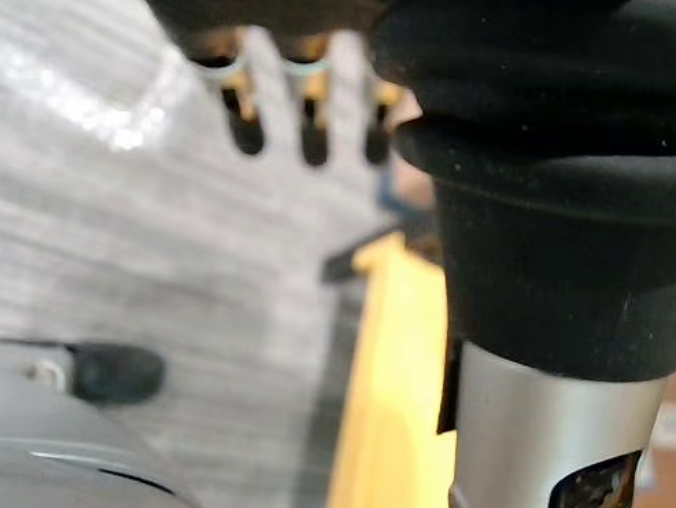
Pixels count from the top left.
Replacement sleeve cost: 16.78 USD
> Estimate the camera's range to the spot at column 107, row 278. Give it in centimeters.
About 49.9 centimeters
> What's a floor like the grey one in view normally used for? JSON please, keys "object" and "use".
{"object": "floor", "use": "walking on and supporting furniture and equipment"}
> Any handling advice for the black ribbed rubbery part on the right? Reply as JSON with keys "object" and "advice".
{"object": "black ribbed rubbery part", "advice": "Avoid pinching or snagging the ribs, and keep sharp edges away from it."}
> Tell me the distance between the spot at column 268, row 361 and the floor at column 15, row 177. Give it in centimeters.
About 38.3 centimeters
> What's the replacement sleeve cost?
16.78 USD
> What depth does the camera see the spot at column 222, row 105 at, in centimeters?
About 14.2 centimeters
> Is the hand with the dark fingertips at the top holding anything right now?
No, its visible fingers don't appear to be holding anything.
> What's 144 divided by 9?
16
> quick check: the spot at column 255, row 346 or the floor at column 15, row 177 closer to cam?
The floor at column 15, row 177
